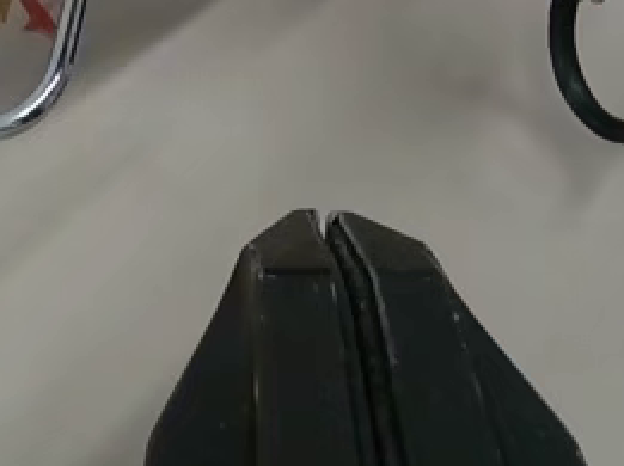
Camera-wise, the surface at (474, 156) or the surface at (381, 457), which is closer? -> the surface at (381, 457)
Using depth, how far is the surface at (137, 56) from the surface at (474, 156) in cm? -> 7.7 cm
Estimate depth: the surface at (448, 72). (Unit: cm) -> 22.2 cm
I need to know which of the surface at (307, 419) and the surface at (531, 178) is farther from the camera. -> the surface at (531, 178)
what depth is the surface at (137, 56) at
(Unit: cm) -> 20.0 cm
What's the camera's distance to the surface at (412, 280) in cm? -> 8.0 cm
So how far is the surface at (531, 178) from the surface at (307, 419) in cm? -> 15.6 cm
